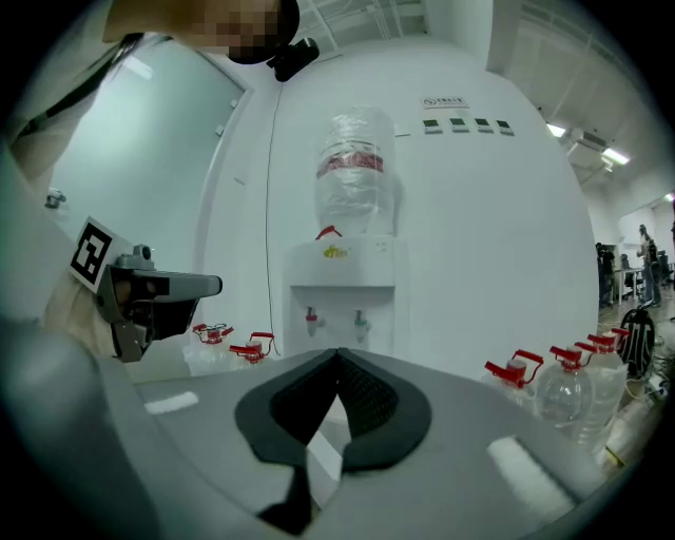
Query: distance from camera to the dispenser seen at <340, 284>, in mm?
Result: 338
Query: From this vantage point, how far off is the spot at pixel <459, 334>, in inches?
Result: 18.4
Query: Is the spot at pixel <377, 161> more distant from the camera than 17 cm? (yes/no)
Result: yes
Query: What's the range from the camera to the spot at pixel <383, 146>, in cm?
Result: 43.2
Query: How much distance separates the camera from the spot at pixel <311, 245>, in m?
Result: 0.374
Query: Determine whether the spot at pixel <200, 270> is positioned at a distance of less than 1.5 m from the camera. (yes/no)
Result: yes
